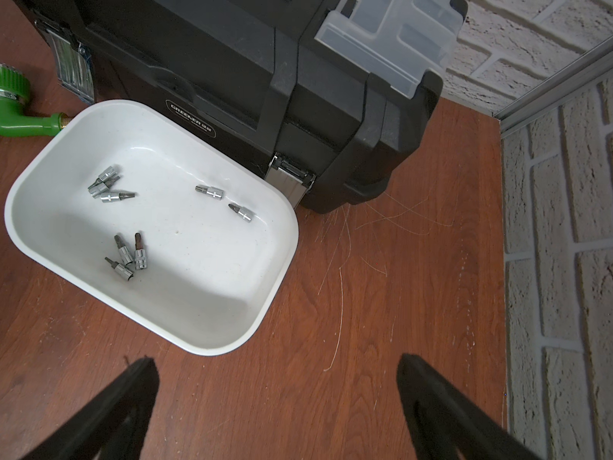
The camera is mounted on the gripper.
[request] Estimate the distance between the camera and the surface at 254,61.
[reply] 17.4 cm
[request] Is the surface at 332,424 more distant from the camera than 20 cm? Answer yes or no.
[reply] Yes
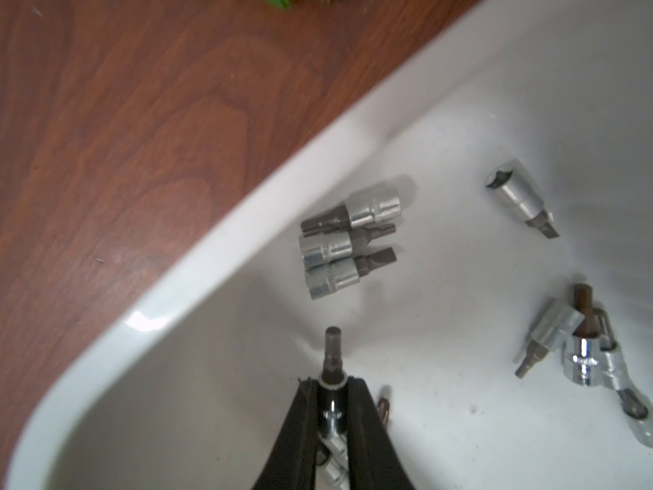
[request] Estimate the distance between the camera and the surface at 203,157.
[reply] 9.3 cm
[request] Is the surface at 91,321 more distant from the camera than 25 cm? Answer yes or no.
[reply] No
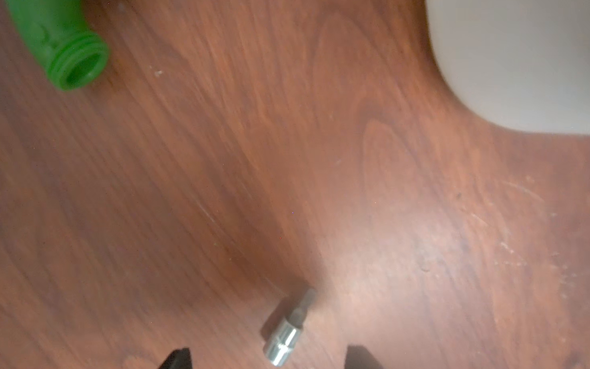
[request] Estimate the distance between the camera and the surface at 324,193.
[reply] 11.2 cm
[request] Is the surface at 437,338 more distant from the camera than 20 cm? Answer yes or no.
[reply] No
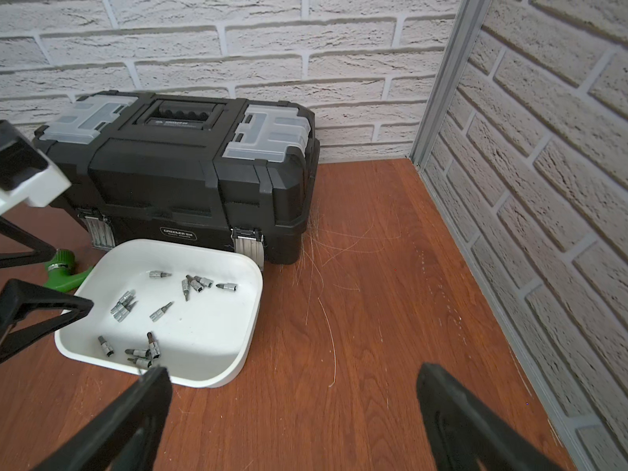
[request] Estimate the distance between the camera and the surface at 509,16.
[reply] 39.8 cm
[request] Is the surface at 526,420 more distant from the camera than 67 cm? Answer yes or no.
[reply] No
